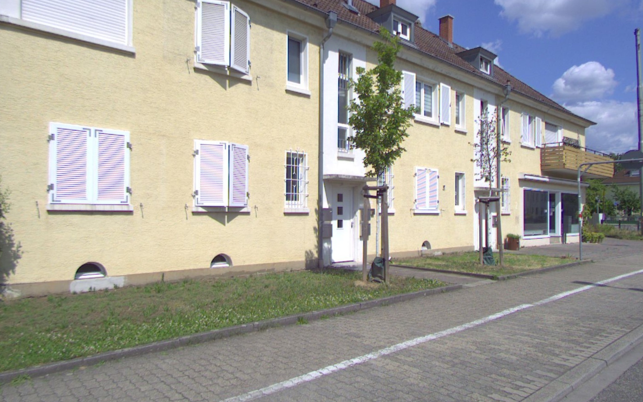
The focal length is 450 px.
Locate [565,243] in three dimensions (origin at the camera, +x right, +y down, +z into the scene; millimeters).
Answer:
(11622, 1962, 22423)

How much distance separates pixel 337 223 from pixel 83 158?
22.2 ft

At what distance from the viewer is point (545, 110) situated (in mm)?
21920

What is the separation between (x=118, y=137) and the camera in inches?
327

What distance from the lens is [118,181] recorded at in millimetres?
8263

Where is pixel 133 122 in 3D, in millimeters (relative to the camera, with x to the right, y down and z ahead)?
(-3598, -1451, 8514)

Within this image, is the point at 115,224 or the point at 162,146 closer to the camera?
the point at 115,224

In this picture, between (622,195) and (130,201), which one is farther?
(622,195)

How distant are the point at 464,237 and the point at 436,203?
218 centimetres

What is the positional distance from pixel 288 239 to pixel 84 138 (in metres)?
5.10

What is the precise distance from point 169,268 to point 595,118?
962 inches

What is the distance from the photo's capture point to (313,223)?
1169 cm

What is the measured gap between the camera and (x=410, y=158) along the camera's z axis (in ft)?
47.9

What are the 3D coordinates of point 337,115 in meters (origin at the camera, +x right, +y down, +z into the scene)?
(0.51, -2.60, 14.40)

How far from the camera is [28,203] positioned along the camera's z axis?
7.25 metres

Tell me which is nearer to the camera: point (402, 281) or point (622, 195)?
point (402, 281)

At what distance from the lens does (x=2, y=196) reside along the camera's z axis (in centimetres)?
666

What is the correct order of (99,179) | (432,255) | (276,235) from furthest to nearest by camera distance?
(432,255)
(276,235)
(99,179)

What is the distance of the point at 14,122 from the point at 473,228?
14.8 m

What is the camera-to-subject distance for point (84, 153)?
7.83 meters

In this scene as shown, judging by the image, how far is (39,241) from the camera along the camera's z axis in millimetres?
7352

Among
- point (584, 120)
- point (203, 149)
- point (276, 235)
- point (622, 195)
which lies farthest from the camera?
point (622, 195)

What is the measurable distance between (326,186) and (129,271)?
550 centimetres
